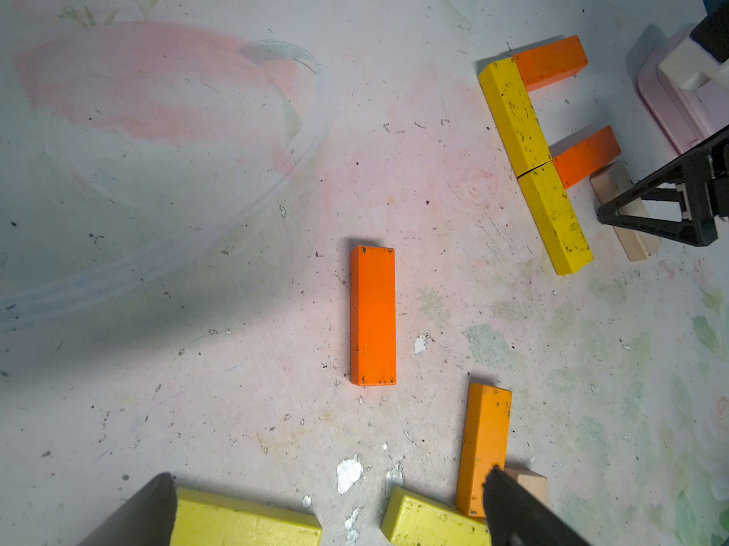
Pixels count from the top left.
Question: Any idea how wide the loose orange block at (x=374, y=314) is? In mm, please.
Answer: around 31 millimeters

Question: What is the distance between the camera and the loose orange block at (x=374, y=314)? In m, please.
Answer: around 0.211 meters

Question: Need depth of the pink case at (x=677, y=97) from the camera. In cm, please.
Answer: around 31.0 centimeters

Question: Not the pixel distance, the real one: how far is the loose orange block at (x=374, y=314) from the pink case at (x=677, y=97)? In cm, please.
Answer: around 38.2 centimeters

